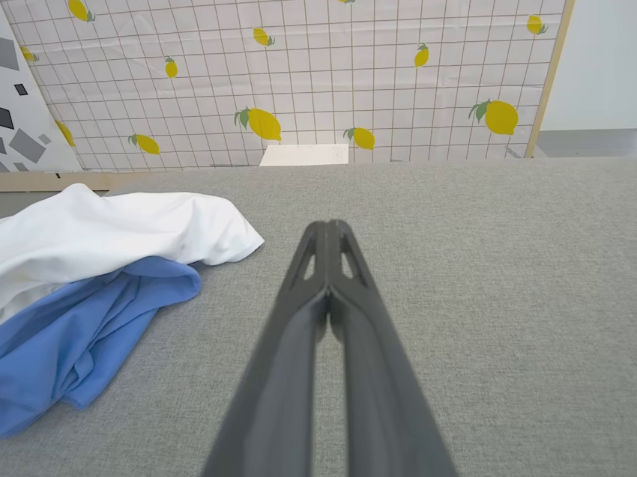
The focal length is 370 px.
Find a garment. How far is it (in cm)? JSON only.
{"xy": [49, 359], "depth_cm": 20.8}
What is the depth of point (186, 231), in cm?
27.7
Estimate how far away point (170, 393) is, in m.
0.227
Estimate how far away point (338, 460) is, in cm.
18.8
